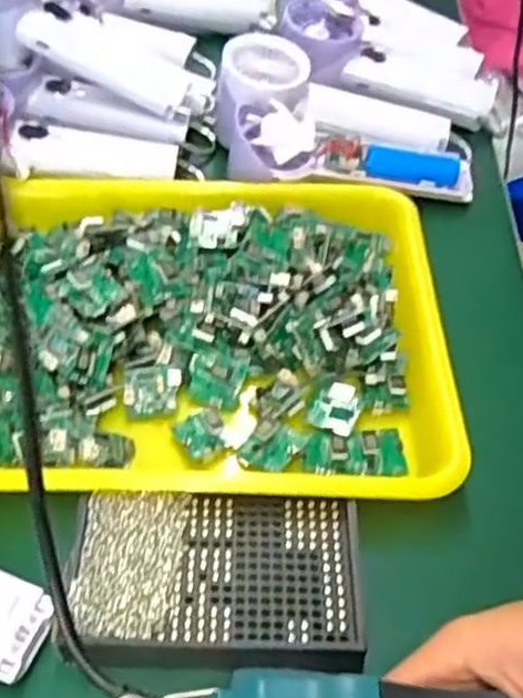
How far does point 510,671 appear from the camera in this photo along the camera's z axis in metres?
0.26

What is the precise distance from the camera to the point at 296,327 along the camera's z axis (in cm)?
42.8

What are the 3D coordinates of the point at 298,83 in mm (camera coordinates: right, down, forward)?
(25, -185, 564)

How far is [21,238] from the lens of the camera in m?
0.48

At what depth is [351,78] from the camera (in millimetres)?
607

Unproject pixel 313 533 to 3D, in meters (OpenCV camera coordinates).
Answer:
(0.025, 0.092, 0.359)

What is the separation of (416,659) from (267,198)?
0.33 meters

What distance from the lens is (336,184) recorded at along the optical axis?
1.747 feet

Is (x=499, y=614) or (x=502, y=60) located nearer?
(x=499, y=614)

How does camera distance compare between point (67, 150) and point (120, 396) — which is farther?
point (67, 150)

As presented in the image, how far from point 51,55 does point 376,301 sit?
0.28m

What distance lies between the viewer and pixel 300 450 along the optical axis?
396mm

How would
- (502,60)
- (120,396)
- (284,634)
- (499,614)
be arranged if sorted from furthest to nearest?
(502,60) > (120,396) > (284,634) > (499,614)

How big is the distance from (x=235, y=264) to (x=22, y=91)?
21.8 centimetres

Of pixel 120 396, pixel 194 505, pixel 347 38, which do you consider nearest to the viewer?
pixel 194 505

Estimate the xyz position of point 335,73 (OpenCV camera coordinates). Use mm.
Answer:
(55, -206, 606)

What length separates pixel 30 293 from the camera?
16.35 inches

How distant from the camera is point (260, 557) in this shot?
349 millimetres

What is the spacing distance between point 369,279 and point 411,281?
0.096ft

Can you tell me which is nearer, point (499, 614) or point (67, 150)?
point (499, 614)

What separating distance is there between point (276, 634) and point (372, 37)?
0.50 meters

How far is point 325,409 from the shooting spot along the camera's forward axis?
423 mm

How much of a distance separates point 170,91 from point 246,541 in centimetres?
36.2
